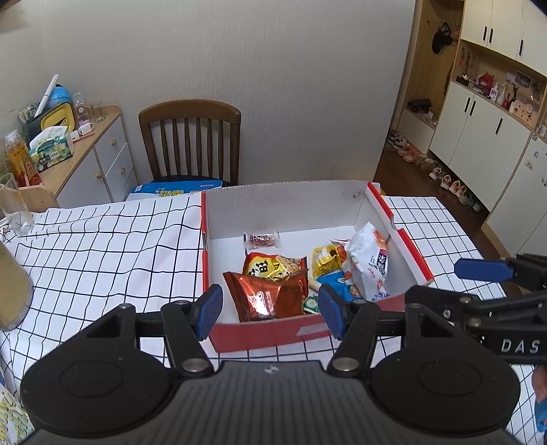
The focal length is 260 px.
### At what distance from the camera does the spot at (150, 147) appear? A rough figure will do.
~102 centimeters.

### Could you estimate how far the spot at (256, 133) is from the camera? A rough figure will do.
~110 centimeters.

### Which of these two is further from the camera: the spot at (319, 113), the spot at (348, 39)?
The spot at (319, 113).

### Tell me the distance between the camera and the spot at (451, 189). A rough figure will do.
~194 centimeters.

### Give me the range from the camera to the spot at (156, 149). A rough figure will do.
~105 centimeters.

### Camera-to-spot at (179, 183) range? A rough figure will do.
~106 centimeters.

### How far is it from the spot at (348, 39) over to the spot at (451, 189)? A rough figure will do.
~182 centimeters.

